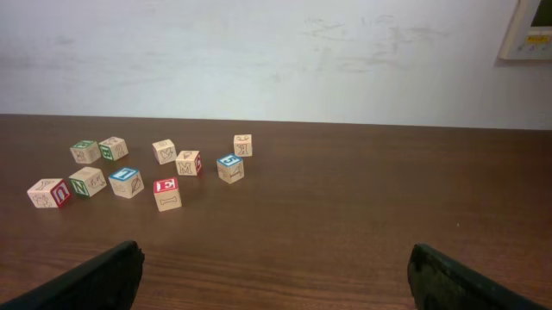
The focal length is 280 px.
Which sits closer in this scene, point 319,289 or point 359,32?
point 319,289

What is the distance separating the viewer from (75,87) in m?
0.650

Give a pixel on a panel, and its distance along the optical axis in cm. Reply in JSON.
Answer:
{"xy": [527, 31], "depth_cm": 48.2}

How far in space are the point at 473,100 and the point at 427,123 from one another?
0.309 ft

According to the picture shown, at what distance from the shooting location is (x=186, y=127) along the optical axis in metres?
0.611

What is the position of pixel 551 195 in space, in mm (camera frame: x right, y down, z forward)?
(389, 58, 389)

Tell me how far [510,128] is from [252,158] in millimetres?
543

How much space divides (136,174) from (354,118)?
44.0 cm

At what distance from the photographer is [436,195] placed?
0.393 meters

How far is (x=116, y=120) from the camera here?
0.653 m

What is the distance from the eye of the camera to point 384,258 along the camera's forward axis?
29.9cm

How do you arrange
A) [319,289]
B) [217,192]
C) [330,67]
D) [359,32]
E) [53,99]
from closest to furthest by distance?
[319,289] → [217,192] → [359,32] → [330,67] → [53,99]

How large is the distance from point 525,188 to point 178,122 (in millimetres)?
640

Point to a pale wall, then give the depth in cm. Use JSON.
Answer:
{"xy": [276, 52], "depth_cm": 56.0}

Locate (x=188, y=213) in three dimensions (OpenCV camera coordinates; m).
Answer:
(-0.111, 0.079, 0.366)

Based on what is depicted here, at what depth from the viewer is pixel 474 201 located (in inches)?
14.98

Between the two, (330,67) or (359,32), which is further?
(330,67)

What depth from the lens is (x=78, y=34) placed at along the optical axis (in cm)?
58.9

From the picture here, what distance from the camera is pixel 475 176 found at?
0.430 m
